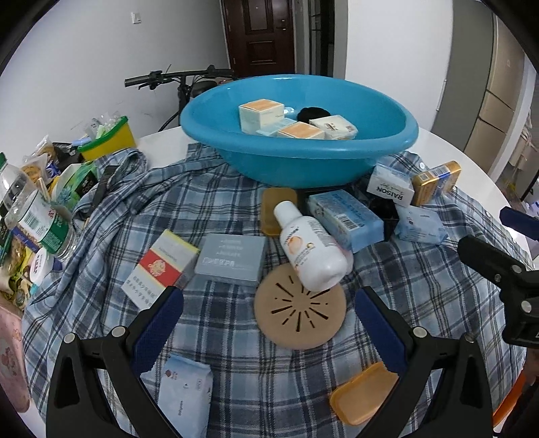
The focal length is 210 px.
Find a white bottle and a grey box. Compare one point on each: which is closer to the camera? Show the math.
White bottle: at (310, 246), depth ≈ 15.3 cm
Grey box: at (231, 258), depth ≈ 19.2 cm
Compare the depths: 15.3 < 19.2
Answer: white bottle
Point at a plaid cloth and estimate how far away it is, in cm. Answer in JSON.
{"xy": [218, 337], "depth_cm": 16.7}
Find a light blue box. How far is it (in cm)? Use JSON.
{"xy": [347, 219], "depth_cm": 17.7}
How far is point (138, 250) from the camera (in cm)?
22.3
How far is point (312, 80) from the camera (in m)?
0.34
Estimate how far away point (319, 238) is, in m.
0.16
